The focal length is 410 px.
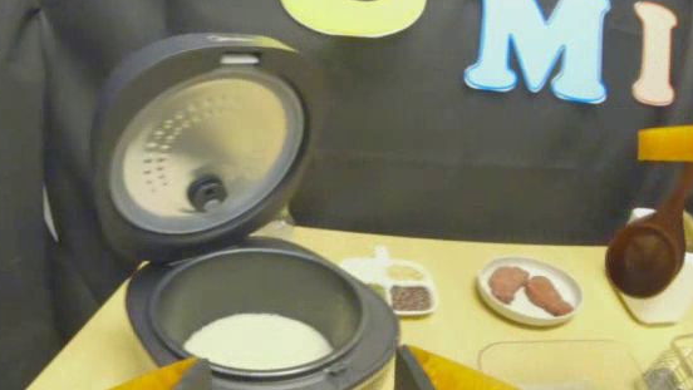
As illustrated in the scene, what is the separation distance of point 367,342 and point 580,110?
842mm

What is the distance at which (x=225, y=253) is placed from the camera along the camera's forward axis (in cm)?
45.1

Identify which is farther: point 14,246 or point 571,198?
point 571,198

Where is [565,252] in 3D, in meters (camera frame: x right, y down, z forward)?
(0.537, 0.166, 0.870)

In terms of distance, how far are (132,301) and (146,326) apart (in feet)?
0.153

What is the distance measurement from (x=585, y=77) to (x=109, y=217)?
1004mm

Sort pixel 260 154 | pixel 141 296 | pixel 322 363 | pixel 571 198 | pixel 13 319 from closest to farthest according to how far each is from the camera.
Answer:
pixel 322 363 < pixel 141 296 < pixel 260 154 < pixel 13 319 < pixel 571 198

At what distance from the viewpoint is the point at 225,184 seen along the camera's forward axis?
0.429m

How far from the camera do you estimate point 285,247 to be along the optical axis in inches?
19.20

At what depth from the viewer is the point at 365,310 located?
0.377 m

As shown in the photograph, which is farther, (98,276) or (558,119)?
(98,276)

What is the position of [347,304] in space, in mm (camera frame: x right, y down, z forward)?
(3, 135, 423)

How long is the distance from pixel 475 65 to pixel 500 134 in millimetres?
188

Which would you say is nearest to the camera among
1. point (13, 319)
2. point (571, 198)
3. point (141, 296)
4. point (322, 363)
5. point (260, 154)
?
point (322, 363)

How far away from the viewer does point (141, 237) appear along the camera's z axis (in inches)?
14.67

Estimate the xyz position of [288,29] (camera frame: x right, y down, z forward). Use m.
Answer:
(-0.116, -0.392, 0.766)

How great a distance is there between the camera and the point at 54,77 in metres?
0.722

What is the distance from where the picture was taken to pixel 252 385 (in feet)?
0.930

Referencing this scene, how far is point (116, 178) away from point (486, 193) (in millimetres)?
818

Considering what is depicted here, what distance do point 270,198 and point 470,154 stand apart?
1.860ft

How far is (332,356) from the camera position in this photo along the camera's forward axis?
0.311 meters

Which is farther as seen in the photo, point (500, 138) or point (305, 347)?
point (500, 138)

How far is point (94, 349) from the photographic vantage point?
43.2 centimetres
